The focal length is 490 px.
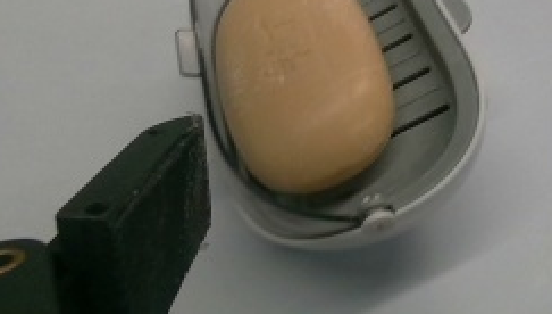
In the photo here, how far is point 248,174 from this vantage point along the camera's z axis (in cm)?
16.3

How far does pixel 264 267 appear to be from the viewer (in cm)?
17.9

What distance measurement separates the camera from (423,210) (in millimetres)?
141

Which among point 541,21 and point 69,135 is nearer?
point 69,135

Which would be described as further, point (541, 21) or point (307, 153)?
point (541, 21)

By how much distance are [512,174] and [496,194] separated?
0.042 feet

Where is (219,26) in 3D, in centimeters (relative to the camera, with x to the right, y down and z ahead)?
(-2.0, -4.7, 17.7)

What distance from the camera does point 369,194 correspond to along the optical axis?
0.491 feet

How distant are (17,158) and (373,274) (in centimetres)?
14.7

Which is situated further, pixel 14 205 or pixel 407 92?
pixel 14 205

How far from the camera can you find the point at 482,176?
192 mm

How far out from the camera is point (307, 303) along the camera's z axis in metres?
0.171

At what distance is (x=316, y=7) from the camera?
0.163m

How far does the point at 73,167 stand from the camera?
206 mm

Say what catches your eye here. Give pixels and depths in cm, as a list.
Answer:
- orange soap (303, 76): 15.4 cm
- rigid grey soap dish (448, 87): 16.1 cm

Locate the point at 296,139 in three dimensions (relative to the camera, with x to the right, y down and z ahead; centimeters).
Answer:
(0.7, -0.5, 14.9)

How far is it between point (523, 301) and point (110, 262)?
0.147 m

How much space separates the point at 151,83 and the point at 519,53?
0.174 metres
